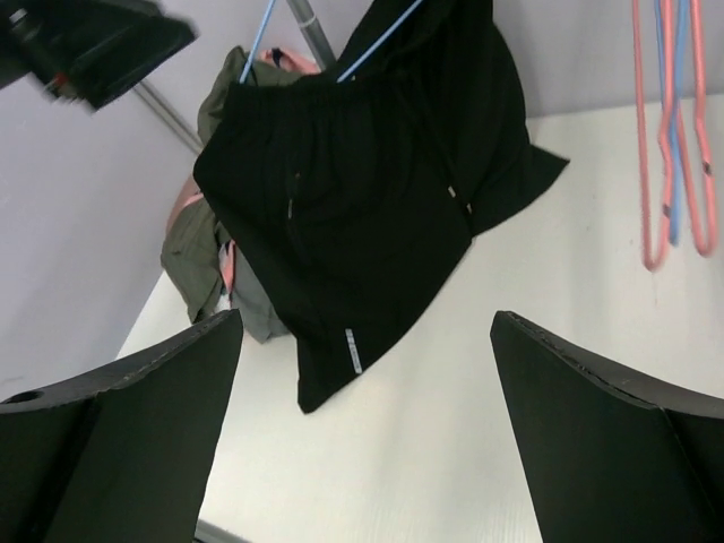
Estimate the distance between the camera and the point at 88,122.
Around 0.842 m.
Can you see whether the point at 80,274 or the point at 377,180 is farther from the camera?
I'd go with the point at 80,274.
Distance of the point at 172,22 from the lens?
Roughly 0.286 m from the viewpoint.
